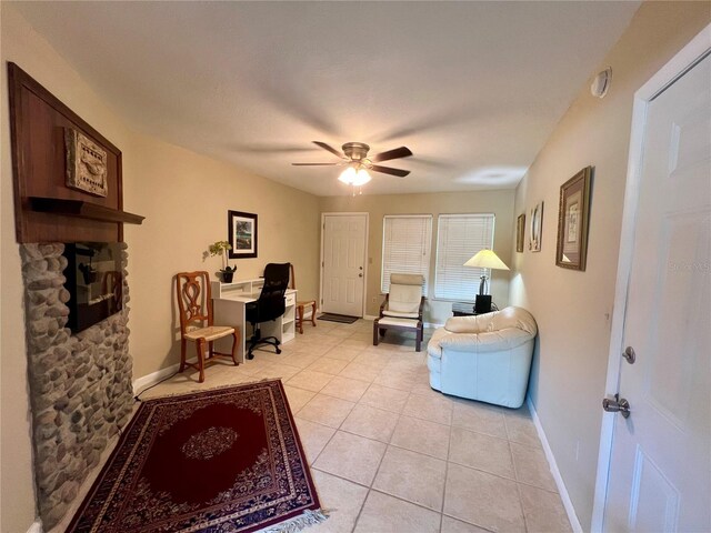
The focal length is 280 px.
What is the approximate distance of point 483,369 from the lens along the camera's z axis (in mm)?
2578

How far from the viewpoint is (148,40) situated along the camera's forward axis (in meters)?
1.42

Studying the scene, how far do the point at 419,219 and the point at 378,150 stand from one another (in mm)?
2518

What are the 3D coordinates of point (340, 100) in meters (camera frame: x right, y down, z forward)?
(-0.10, -1.13, 1.92)

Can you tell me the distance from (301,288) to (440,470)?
3.99 meters

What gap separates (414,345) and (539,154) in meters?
2.82

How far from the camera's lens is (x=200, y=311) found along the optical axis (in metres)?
3.32

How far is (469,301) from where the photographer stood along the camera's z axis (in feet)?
16.4

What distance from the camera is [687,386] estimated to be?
2.60 feet

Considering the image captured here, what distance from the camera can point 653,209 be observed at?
3.23 ft

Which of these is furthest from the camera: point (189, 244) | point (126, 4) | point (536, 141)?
point (189, 244)

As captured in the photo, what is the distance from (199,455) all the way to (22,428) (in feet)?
3.09

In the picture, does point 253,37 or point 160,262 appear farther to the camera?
point 160,262

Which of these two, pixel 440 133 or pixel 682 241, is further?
pixel 440 133

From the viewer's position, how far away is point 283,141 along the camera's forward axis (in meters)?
2.72

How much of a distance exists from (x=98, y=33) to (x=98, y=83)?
0.61m

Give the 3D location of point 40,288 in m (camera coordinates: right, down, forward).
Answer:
(-1.54, 0.11, 1.39)

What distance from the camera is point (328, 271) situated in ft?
19.2

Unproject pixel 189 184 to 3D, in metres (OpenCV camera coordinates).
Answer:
(-1.85, -0.91, 3.16)

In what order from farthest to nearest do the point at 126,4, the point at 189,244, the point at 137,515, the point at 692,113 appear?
the point at 189,244, the point at 137,515, the point at 126,4, the point at 692,113

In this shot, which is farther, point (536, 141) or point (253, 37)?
point (536, 141)

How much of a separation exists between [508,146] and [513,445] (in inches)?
101

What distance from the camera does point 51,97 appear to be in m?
1.50
